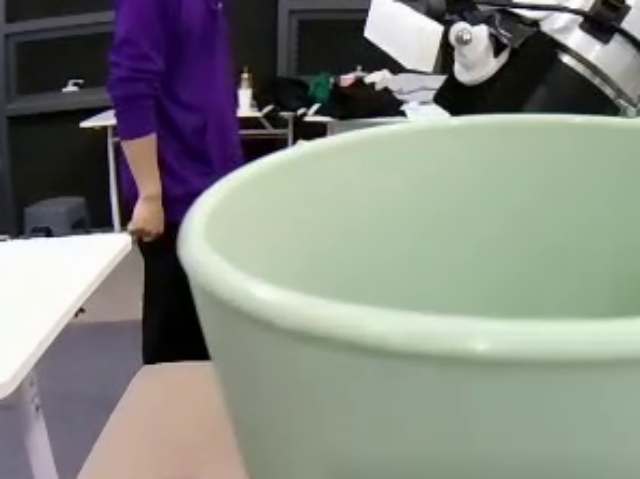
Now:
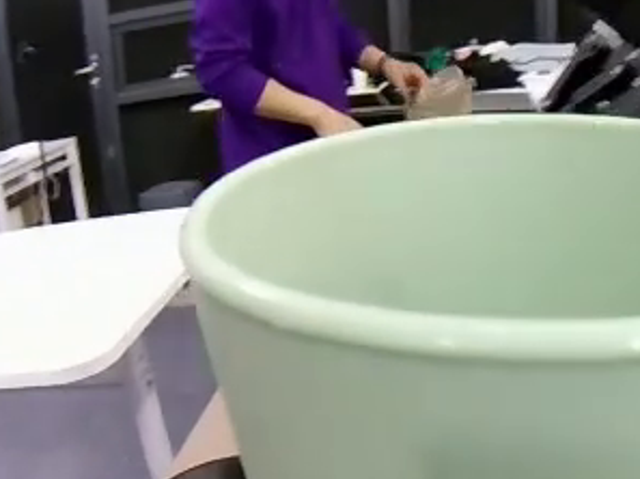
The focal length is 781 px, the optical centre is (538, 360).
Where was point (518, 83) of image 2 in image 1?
[400, 111]
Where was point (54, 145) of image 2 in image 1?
out of view
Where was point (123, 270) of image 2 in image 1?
[17, 298]
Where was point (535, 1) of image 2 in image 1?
hidden
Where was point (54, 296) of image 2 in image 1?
out of view
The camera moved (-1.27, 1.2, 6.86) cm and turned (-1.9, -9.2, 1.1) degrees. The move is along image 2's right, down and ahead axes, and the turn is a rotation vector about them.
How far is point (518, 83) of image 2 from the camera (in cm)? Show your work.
Match in image 1: (400, 111)
Lens distortion: too large to triangulate
Estimated depth ≈ 366.8 cm
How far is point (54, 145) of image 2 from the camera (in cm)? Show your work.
Match in image 1: out of view, so can't triangulate
Estimated depth ≈ 311.6 cm
